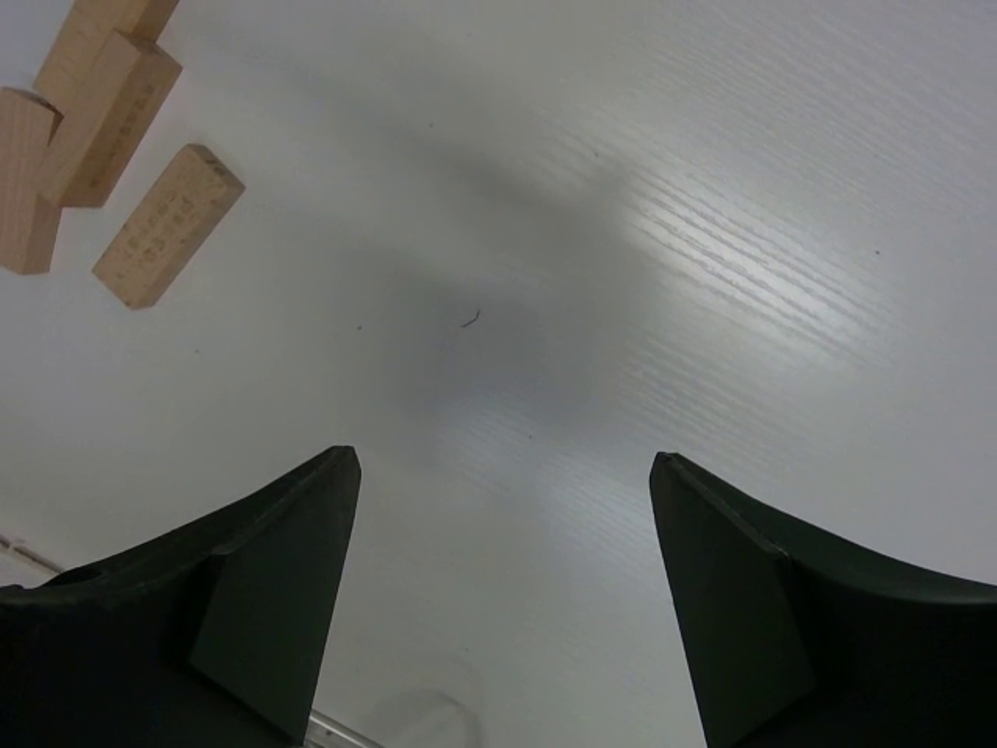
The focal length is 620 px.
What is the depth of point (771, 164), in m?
0.23
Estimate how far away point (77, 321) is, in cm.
28.7
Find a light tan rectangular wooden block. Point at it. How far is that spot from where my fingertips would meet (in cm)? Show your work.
Where the fingertips would meet: at (498, 470), depth ≈ 14.9 cm
Light tan rectangular wooden block: at (133, 77), depth ≈ 23.4 cm
Forward = object depth - fingertip depth = 23.4 - 14.9 = 8.5 cm
Right of the fingertips ≈ -14.3 cm
Down from the fingertips ≈ -13.9 cm
Total distance = √(forward² + right² + down²) = √(8.5² + (-14.3)² + (-13.9)²) = 21.7 cm
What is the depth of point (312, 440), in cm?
28.7
